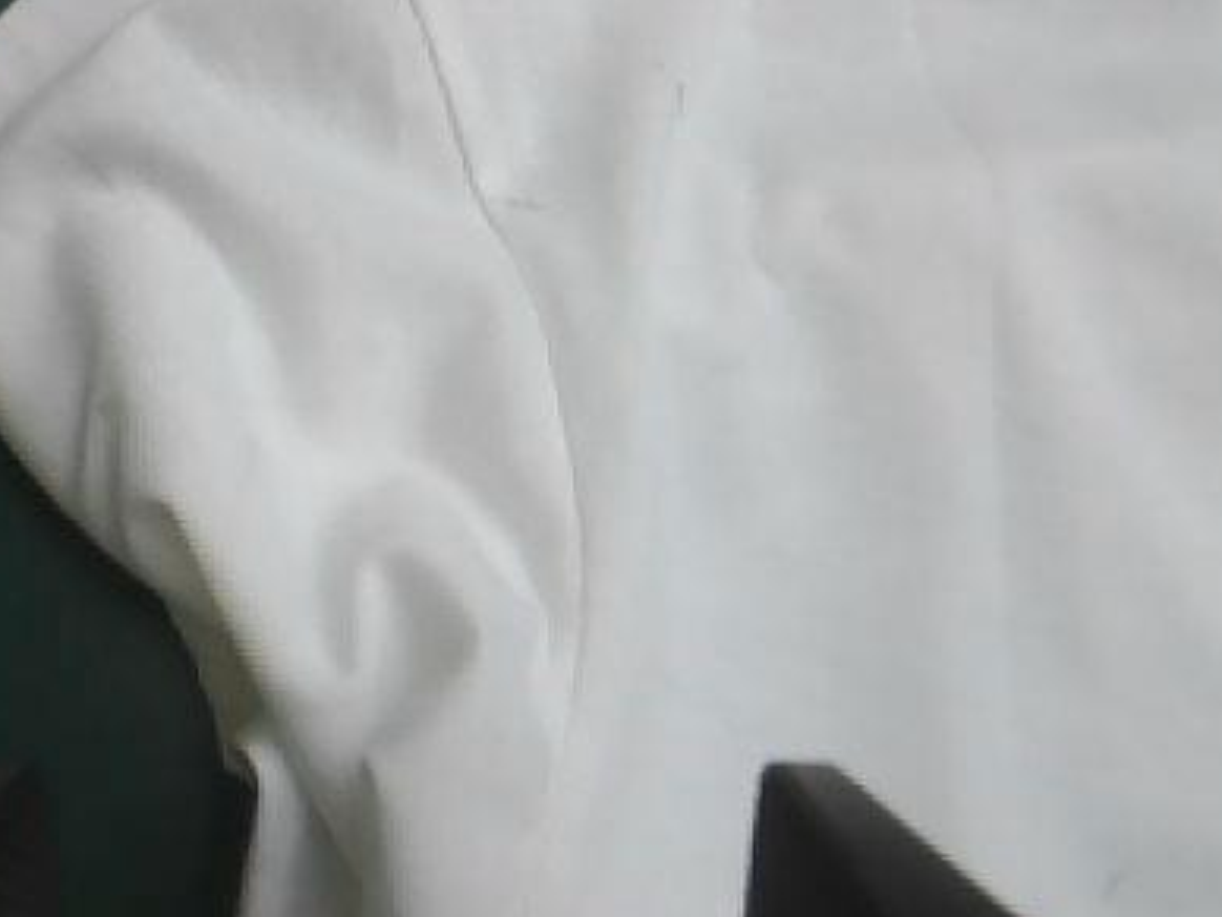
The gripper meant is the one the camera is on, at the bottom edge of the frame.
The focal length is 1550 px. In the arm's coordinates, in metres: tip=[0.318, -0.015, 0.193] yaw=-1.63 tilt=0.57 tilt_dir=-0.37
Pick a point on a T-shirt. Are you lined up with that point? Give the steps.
T-shirt: pixel (659, 291)
Going straight down, the gripper lands at: (289, 824)
Error right in the picture ~ 0.059 m
Error up in the picture ~ 0.077 m
Picture right, in the arm's axes = (cos(yaw), sin(yaw)) = (cos(-1.63), sin(-1.63)) = (-0.059, -0.998)
Picture up, in the arm's axes = (-sin(yaw), cos(yaw)) = (0.998, -0.059)
Move = error right * picture right + error up * picture up = 0.059 * (-0.059, -0.998) + 0.077 * (0.998, -0.059) = (0.073, -0.063) m
Goal = tip + move = (0.318, -0.015) + (0.073, -0.063) = (0.391, -0.078) m
Length of the move = sqrt(0.073**2 + (-0.063)**2) = 0.096 m
Lined up (within 0.02 m)? 0.096 >= 0.02, so no
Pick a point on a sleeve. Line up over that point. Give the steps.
Sleeve: pixel (184, 225)
Going straight down, the gripper lands at: (289, 824)
Error right in the picture ~ -0.013 m
Error up in the picture ~ 0.081 m
Picture right, in the arm's axes = (cos(yaw), sin(yaw)) = (cos(-1.63), sin(-1.63)) = (-0.059, -0.998)
Picture up, in the arm's axes = (-sin(yaw), cos(yaw)) = (0.998, -0.059)
Move = error right * picture right + error up * picture up = -0.013 * (-0.059, -0.998) + 0.081 * (0.998, -0.059) = (0.082, 0.008) m
Goal = tip + move = (0.318, -0.015) + (0.082, 0.008) = (0.400, -0.007) m
Length of the move = sqrt(0.082**2 + 0.008**2) = 0.082 m
Lined up before moving (within 0.02 m)? 0.082 >= 0.02, so no
